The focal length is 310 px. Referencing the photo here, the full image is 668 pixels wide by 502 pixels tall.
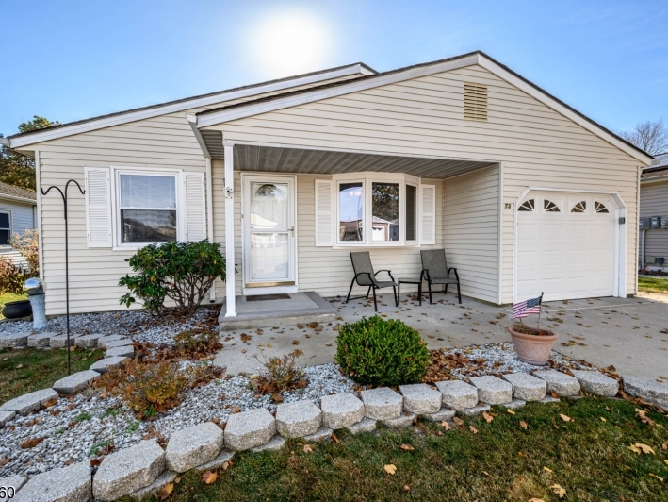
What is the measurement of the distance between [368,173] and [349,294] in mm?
2482

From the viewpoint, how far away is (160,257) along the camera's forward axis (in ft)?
14.8

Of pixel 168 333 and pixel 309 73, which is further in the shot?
pixel 309 73

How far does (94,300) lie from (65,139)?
2.76 meters

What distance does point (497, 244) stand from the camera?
227 inches

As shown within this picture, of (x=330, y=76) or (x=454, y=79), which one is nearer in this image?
(x=454, y=79)

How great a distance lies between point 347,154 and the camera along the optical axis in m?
5.03

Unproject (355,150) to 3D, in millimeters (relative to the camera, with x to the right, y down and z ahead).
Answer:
(328, -1549, 4839)

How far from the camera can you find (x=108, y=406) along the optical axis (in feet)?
7.89

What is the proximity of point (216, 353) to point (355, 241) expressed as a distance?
3750mm

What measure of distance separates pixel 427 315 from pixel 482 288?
1.66 m

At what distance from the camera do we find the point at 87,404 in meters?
2.44

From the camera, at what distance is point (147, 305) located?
177 inches

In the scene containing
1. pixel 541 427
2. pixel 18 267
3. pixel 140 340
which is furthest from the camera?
pixel 18 267

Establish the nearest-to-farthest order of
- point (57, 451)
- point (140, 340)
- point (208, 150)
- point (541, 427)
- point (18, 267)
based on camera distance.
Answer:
1. point (57, 451)
2. point (541, 427)
3. point (140, 340)
4. point (208, 150)
5. point (18, 267)

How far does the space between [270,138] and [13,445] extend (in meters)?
3.92

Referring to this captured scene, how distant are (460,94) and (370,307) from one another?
13.0 ft

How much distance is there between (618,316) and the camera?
5.16m

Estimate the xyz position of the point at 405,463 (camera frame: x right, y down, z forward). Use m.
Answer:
(0.43, 1.30, 1.92)

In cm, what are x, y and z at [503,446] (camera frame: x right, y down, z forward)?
(111, 128, 207)

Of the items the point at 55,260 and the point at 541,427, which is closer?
the point at 541,427

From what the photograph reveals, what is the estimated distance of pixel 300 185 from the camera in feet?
20.8

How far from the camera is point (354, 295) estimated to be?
6.61 metres
